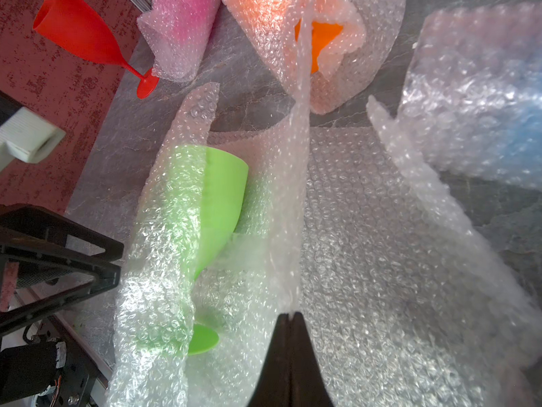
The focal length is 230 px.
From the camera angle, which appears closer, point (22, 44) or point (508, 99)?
point (508, 99)

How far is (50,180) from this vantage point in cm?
58.3

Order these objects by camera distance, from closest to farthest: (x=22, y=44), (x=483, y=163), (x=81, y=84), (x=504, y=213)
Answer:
(x=483, y=163), (x=504, y=213), (x=22, y=44), (x=81, y=84)

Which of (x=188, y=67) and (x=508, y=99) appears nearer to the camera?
(x=508, y=99)

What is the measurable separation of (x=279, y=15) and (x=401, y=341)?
1.059 ft

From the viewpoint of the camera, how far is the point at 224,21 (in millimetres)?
419

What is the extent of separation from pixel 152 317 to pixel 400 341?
189 mm

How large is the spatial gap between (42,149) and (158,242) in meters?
0.108

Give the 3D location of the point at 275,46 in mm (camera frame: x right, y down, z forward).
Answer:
(7, -180, 277)

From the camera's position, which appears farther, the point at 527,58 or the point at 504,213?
the point at 504,213

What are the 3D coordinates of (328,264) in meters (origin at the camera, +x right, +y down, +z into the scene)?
(0.053, 0.052, 0.205)

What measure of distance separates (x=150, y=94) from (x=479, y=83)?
0.545 m

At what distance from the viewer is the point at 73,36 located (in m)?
0.382

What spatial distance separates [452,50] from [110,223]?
0.507 meters

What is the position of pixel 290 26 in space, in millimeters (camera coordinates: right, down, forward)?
(18, -145, 197)

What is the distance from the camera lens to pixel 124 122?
51.8cm

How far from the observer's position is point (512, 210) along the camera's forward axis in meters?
0.151

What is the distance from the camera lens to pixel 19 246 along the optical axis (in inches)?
5.75

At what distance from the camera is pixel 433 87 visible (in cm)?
11.9

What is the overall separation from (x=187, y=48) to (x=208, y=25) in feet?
0.227

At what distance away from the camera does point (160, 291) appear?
0.187m

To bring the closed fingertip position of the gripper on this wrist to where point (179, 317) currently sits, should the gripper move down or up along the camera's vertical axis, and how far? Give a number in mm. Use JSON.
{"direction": "down", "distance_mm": 35}

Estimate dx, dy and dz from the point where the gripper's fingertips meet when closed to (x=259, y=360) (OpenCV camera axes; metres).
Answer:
(-0.016, 0.077, 0.104)

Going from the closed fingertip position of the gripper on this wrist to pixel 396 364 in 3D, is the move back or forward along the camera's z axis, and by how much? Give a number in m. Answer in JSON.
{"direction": "forward", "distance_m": 0.066}

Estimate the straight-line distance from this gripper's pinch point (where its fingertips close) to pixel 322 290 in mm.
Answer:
117

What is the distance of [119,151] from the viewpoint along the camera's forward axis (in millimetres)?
491

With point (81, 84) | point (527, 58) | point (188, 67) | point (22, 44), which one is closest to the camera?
point (527, 58)
